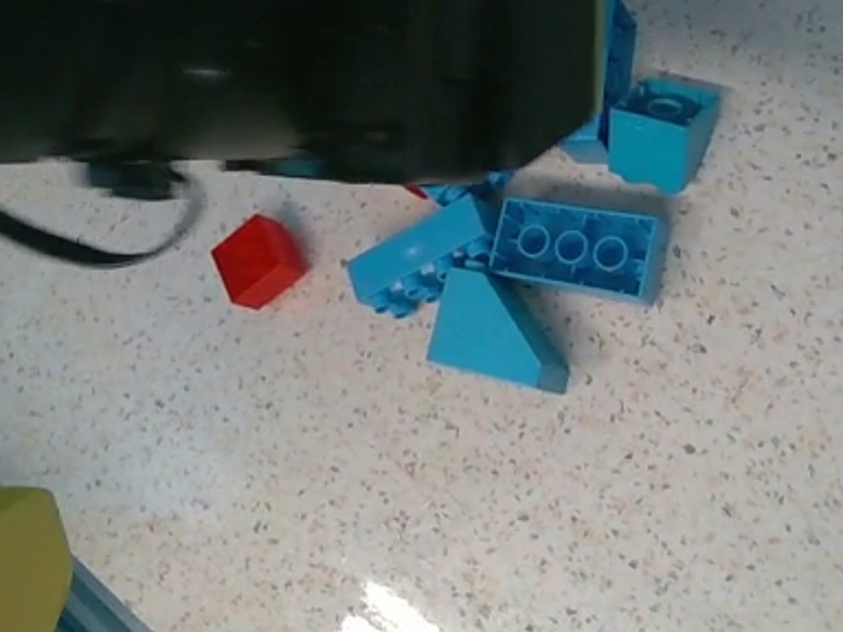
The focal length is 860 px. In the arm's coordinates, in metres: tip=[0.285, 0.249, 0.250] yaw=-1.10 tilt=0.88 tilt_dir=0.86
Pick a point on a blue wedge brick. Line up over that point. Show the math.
Blue wedge brick: at (495, 330)
Going straight down, the gripper lands at: (773, 515)
Error right in the image ≈ -0.089 m
Error up in the image ≈ 0.067 m
Image right, in the arm's axes = (cos(yaw), sin(yaw)) = (cos(-1.10), sin(-1.10)) = (0.454, -0.891)
Image up, in the arm's axes = (-sin(yaw), cos(yaw)) = (0.891, 0.454)
Move = error right × image right + error up × image up = -0.089 × (0.454, -0.891) + 0.067 × (0.891, 0.454) = (0.019, 0.110) m
Goal = tip + move = (0.285, 0.249) + (0.019, 0.110) = (0.304, 0.359) m
Distance to move = √(0.019² + 0.110²) = 0.112 m
Lined up before moving (within 0.02 m)? 0.112 ≥ 0.02, so no
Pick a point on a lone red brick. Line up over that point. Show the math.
Lone red brick: at (257, 260)
Going straight down, the gripper lands at: (773, 515)
Error right in the image ≈ -0.211 m
Error up in the image ≈ 0.111 m
Image right, in the arm's axes = (cos(yaw), sin(yaw)) = (cos(-1.10), sin(-1.10)) = (0.454, -0.891)
Image up, in the arm's axes = (-sin(yaw), cos(yaw)) = (0.891, 0.454)
Move = error right × image right + error up × image up = -0.211 × (0.454, -0.891) + 0.111 × (0.891, 0.454) = (0.003, 0.238) m
Goal = tip + move = (0.285, 0.249) + (0.003, 0.238) = (0.288, 0.487) m
Distance to move = √(0.003² + 0.238²) = 0.238 m
Lined up before moving (within 0.02 m)? 0.238 ≥ 0.02, so no
